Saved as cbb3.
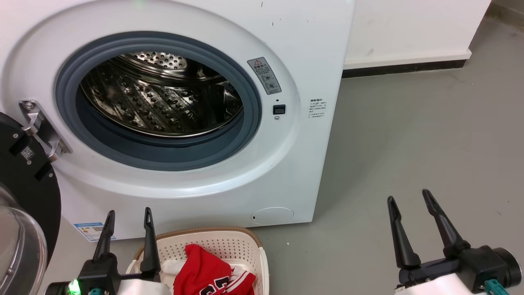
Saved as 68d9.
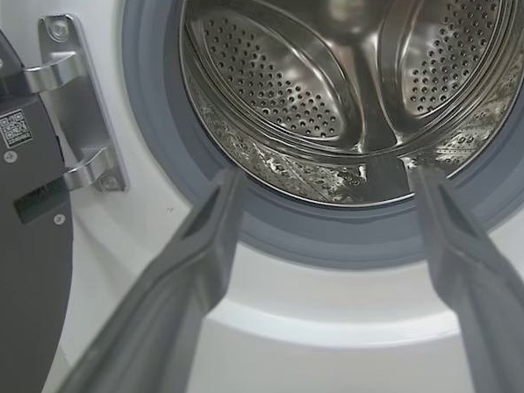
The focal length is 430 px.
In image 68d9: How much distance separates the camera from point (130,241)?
41.3 cm
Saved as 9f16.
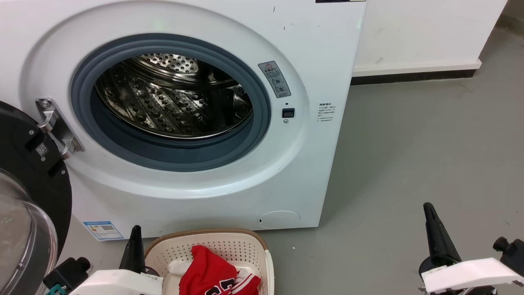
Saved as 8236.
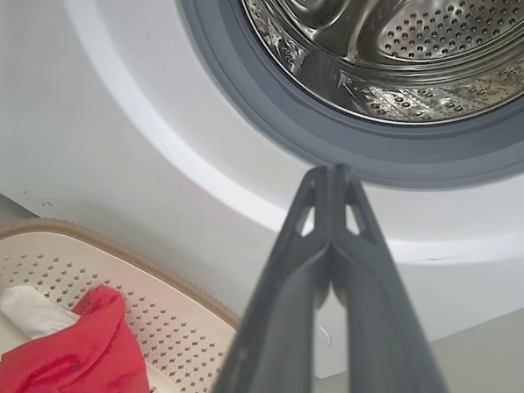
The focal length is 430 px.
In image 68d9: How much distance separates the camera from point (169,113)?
34.2 cm
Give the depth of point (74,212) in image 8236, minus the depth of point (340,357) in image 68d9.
7.1 cm
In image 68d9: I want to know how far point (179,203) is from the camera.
38.6 cm
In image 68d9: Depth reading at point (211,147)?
41.0 cm
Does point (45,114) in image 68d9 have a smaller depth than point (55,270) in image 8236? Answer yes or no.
Yes
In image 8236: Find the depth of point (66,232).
42.3 cm
